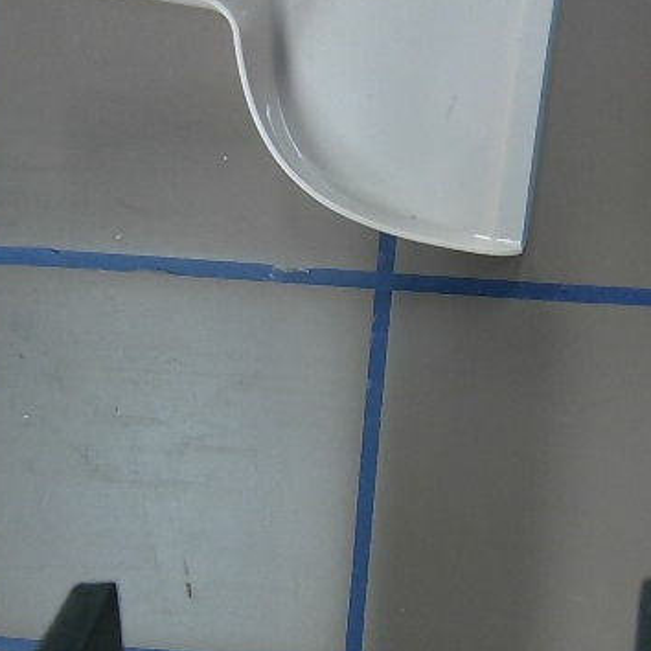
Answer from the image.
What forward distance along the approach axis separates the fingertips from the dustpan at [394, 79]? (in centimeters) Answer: 34.8 cm more.
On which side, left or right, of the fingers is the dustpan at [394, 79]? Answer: Right, no doubt.
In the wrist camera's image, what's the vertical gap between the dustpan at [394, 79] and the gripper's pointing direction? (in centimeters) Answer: The dustpan at [394, 79] is 14.5 cm up.
